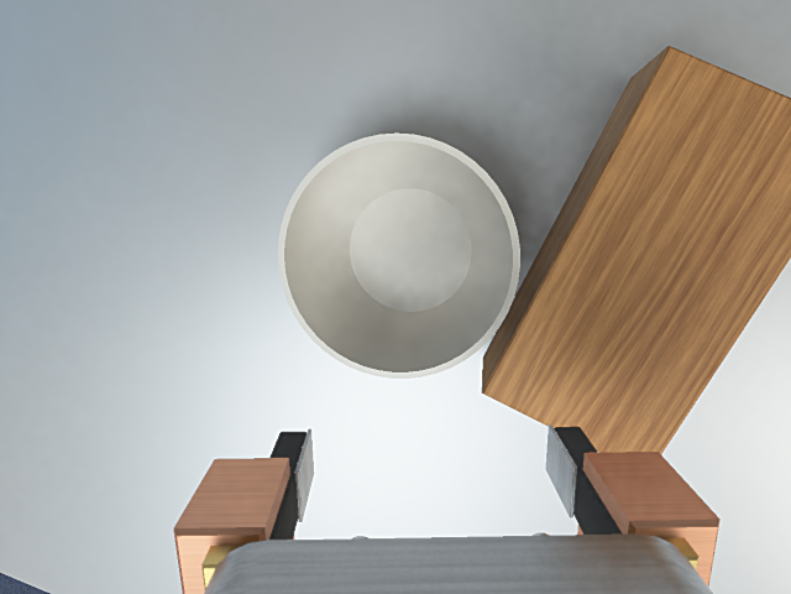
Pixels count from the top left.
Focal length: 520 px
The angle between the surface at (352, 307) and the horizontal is 58°.
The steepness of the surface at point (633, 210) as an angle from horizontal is 0°.
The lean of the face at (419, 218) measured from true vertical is 90°.
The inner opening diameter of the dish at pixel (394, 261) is 9cm.
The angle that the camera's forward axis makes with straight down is 14°.
